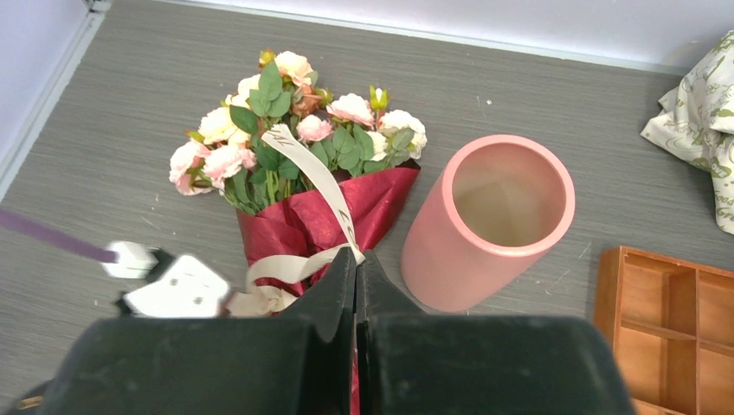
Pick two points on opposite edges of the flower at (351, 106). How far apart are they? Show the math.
True size ≈ 6.0 cm
Endpoints: (332, 102), (372, 112)
Size in pixels = sqrt((372 - 332)^2 + (112 - 102)^2) = 41 px
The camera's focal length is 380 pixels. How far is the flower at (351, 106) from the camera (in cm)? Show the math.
Distance from the camera = focal length * true size / size in pixels = 380 * 6.0 / 41 = 55.6 cm
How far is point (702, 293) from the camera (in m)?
0.473
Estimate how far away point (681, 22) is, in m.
0.530
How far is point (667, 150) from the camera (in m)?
0.530
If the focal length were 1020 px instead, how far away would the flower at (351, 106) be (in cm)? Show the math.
Distance from the camera = focal length * true size / size in pixels = 1020 * 6.0 / 41 = 149.3 cm
